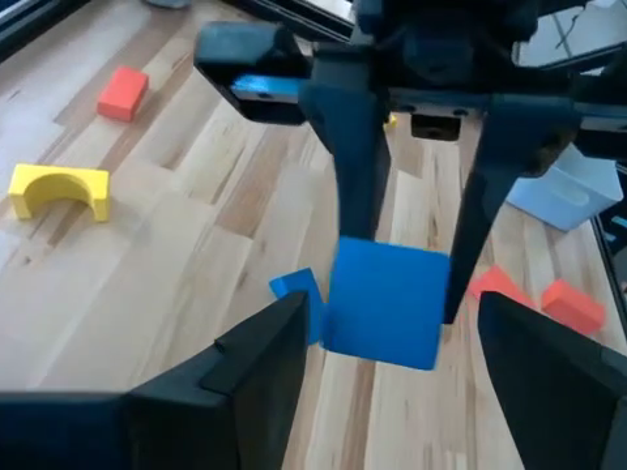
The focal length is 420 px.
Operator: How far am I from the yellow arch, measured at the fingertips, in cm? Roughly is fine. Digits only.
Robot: 34
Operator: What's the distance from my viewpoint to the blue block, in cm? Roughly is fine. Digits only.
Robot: 11
